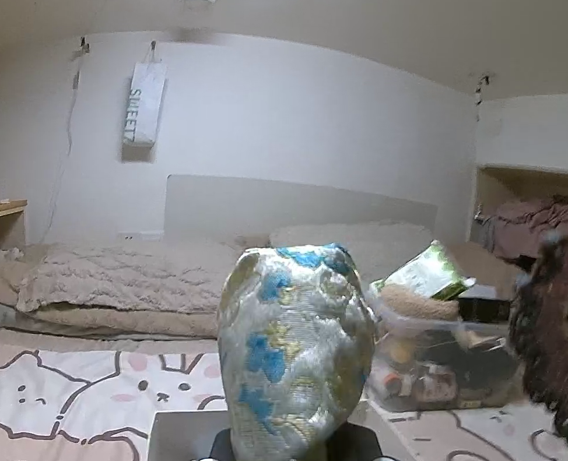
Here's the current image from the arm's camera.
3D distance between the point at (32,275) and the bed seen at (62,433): 51.3 centimetres.
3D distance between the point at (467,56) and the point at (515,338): 138.1 centimetres.
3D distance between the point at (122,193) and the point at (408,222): 118.2 centimetres.
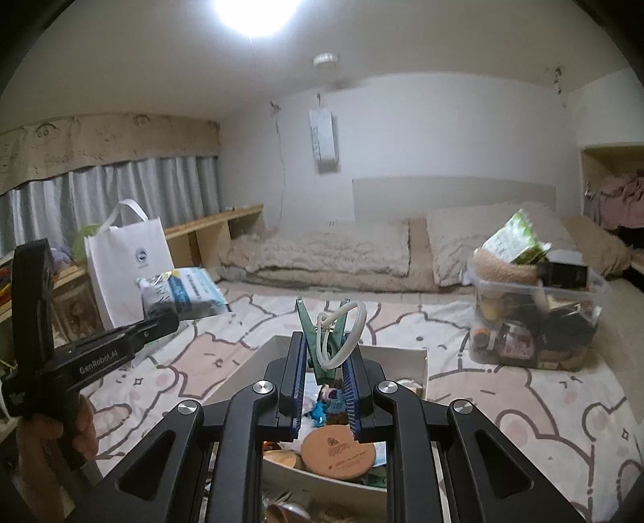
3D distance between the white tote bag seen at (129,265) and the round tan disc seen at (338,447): 63.2 centimetres.
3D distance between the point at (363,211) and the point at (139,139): 125.3 centimetres.
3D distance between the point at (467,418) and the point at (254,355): 43.3 centimetres.
